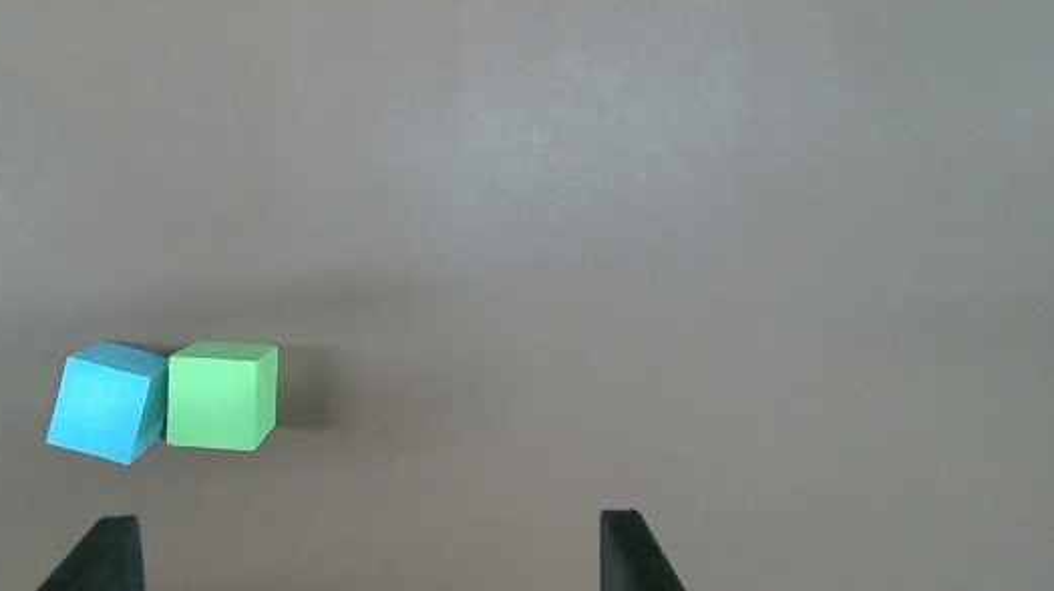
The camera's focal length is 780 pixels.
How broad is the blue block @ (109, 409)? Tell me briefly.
Around 0.070 m, I'd say.
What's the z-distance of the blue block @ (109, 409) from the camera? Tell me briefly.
Maybe 0.515 m.
